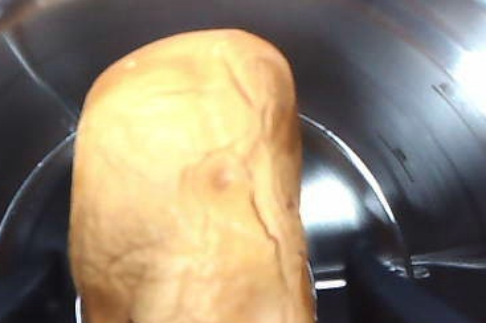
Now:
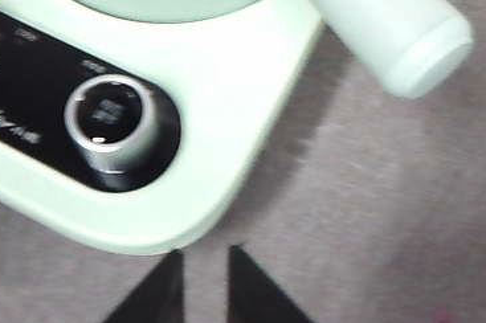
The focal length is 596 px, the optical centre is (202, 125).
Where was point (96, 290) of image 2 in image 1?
out of view
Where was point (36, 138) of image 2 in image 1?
out of view
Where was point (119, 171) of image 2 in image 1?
out of view
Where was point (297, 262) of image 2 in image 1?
out of view
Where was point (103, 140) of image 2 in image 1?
out of view
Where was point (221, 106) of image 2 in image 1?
out of view
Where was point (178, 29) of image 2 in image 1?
out of view
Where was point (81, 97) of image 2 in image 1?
out of view
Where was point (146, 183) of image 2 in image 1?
out of view
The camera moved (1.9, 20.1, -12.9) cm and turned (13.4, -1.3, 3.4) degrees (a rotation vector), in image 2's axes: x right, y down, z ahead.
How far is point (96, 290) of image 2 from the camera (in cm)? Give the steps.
Same point in image 1: out of view, so can't triangulate
Depth by eye ≈ 27.0 cm
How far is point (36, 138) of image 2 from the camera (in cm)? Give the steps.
Same point in image 1: out of view, so can't triangulate
Depth by eye ≈ 23.9 cm
